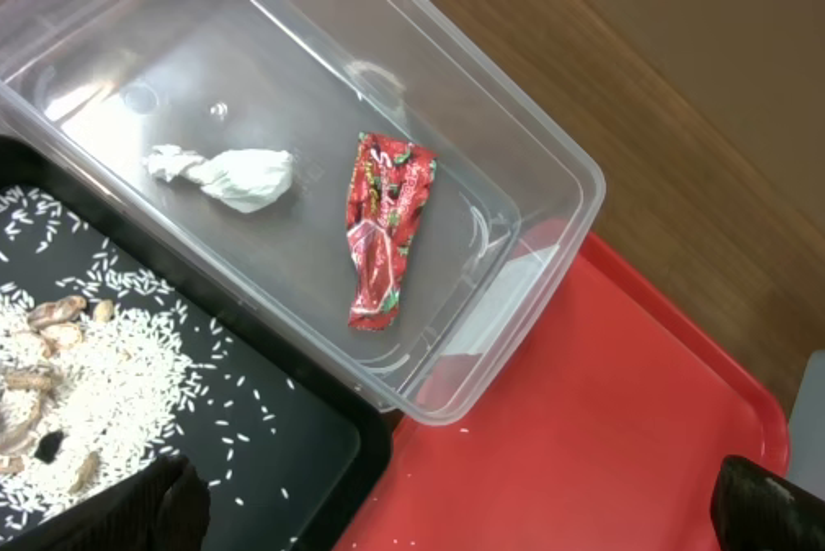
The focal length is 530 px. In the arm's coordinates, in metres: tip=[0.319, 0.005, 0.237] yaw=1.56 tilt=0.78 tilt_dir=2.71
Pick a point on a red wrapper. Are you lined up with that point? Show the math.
Red wrapper: pixel (396, 165)
Spot straight below the gripper: (304, 441)
Gap right in the picture ≈ 0.046 m
Gap up in the picture ≈ 0.183 m
Picture right, in the arm's axes = (cos(yaw), sin(yaw)) = (cos(1.56), sin(1.56)) = (0.011, 1.000)
Picture up, in the arm's axes = (-sin(yaw), cos(yaw)) = (-1.000, 0.011)
Move = gap right × picture right + gap up × picture up = 0.046 × (0.011, 1.000) + 0.183 × (-1.000, 0.011) = (-0.182, 0.048) m
Goal = tip + move = (0.319, 0.005) + (-0.182, 0.048) = (0.137, 0.053) m
Distance to move = √((-0.182)² + 0.048²) = 0.188 m
Lined up (within 0.02 m)? 0.188 ≥ 0.02, so no
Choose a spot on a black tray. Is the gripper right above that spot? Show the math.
Black tray: pixel (322, 458)
Spot straight below the gripper: (304, 441)
Gap right in the picture ≈ 0.011 m
Gap up in the picture ≈ -0.010 m
Picture right, in the arm's axes = (cos(yaw), sin(yaw)) = (cos(1.56), sin(1.56)) = (0.011, 1.000)
Picture up, in the arm's axes = (-sin(yaw), cos(yaw)) = (-1.000, 0.011)
Move = gap right × picture right + gap up × picture up = 0.011 × (0.011, 1.000) + (-0.010) × (-1.000, 0.011) = (0.010, 0.011) m
Goal = tip + move = (0.319, 0.005) + (0.010, 0.011) = (0.329, 0.016) m
Distance to move = √(0.010² + 0.011²) = 0.015 m
Lined up (within 0.02 m)? 0.015 < 0.02, so yes
